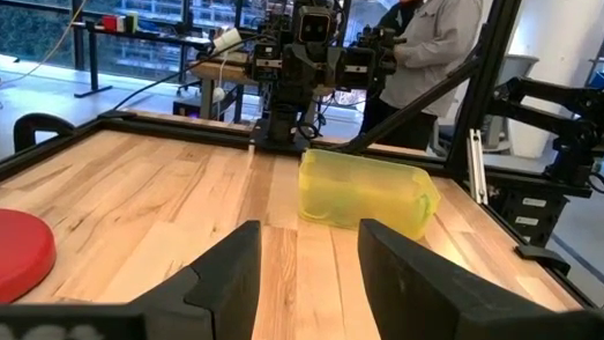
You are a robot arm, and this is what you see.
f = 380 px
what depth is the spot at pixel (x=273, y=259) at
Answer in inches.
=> 16.4
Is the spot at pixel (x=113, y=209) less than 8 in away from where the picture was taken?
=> no
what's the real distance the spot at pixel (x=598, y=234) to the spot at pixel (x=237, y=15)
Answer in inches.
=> 149.4
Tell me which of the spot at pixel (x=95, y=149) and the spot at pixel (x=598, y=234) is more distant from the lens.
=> spot at pixel (x=598, y=234)
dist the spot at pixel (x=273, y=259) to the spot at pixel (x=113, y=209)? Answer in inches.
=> 8.5
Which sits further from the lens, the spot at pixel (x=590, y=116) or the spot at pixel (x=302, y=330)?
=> spot at pixel (x=590, y=116)
